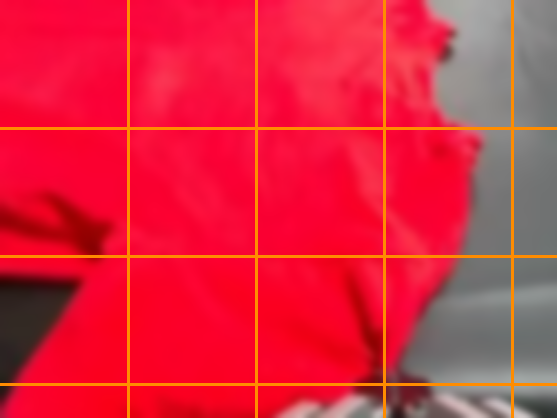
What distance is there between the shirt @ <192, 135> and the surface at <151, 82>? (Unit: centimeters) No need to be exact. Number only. 8
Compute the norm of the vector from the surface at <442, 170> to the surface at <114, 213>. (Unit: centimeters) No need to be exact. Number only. 19
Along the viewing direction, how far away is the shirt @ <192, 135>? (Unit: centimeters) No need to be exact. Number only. 39
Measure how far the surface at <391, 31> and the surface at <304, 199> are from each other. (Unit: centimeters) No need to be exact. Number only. 22
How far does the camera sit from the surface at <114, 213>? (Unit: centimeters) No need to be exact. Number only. 33
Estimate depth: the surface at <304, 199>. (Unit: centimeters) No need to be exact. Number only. 33
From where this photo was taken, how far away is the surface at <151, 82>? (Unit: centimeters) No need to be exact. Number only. 44
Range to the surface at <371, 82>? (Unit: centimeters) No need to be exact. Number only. 41
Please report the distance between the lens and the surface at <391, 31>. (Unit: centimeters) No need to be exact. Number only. 48
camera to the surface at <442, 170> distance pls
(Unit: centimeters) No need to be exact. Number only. 34
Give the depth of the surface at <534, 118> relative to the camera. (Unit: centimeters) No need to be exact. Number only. 38
